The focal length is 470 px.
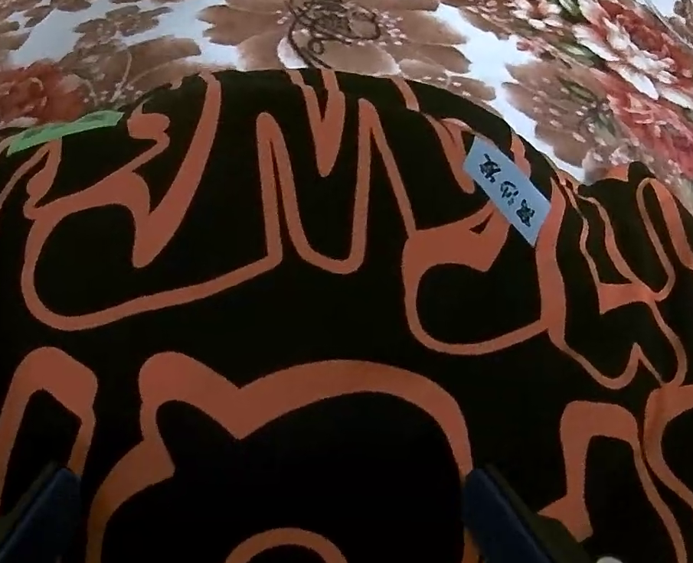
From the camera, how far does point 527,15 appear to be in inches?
16.14

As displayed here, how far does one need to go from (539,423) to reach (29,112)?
34.6 centimetres

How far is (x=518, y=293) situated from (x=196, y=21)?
0.331m

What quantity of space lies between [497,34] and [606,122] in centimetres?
12.4

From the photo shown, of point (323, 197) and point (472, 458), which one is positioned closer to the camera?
point (472, 458)

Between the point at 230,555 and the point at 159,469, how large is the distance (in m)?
0.029

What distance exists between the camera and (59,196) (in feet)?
0.452

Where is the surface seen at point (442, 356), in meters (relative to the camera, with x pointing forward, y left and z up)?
(0.144, -0.030, -0.023)

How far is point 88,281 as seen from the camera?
0.419 feet

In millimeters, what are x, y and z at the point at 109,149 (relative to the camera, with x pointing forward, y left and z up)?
(147, 82, 49)

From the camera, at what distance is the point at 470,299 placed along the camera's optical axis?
0.158 metres

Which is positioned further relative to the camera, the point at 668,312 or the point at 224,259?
the point at 668,312

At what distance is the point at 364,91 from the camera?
0.613 ft

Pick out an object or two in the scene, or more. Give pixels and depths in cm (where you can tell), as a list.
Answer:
- black cord (329, 18)
- floral blanket (429, 22): 36.6 cm

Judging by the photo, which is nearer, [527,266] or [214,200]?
[214,200]

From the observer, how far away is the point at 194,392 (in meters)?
0.119

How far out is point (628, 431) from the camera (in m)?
0.144

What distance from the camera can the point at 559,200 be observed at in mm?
208
